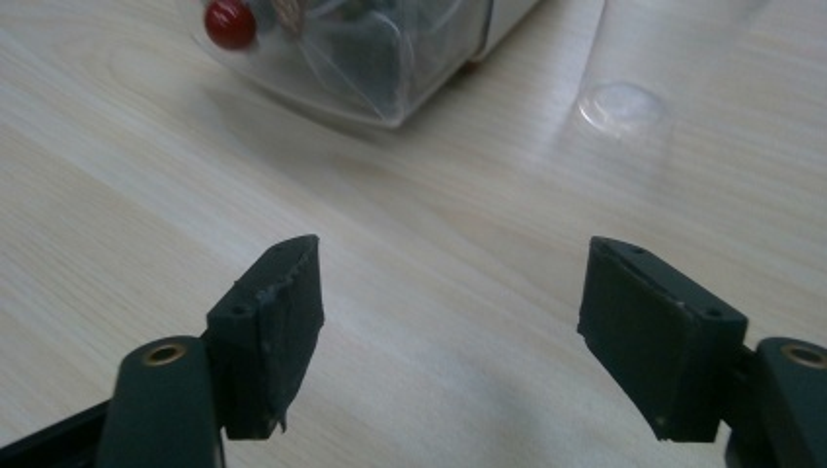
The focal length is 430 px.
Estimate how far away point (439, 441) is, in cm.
12.6
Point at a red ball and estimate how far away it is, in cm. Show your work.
Pixel: (233, 24)
Endpoints: (205, 25), (254, 25)
Size in the image = 254 - 205 = 49 px
Actual size ~ 1.6 cm
Depth = focal length * actual size / size in the image = 430 * 1.6 / 49 = 14.0 cm
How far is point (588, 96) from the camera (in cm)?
20.4
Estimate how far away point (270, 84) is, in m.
0.176
